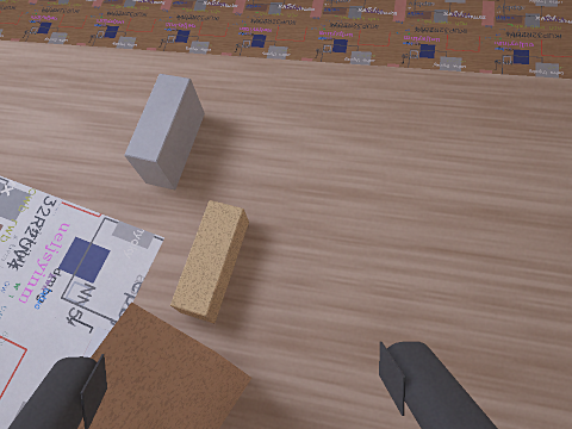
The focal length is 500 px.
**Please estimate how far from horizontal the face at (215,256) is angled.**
around 0°

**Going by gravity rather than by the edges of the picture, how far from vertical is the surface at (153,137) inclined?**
around 90°

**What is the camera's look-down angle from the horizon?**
around 67°

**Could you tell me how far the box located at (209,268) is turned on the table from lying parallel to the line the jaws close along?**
around 69°

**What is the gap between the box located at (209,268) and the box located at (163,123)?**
around 1.7 in

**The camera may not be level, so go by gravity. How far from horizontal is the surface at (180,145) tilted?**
around 90°

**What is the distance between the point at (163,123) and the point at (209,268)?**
around 4.6 in

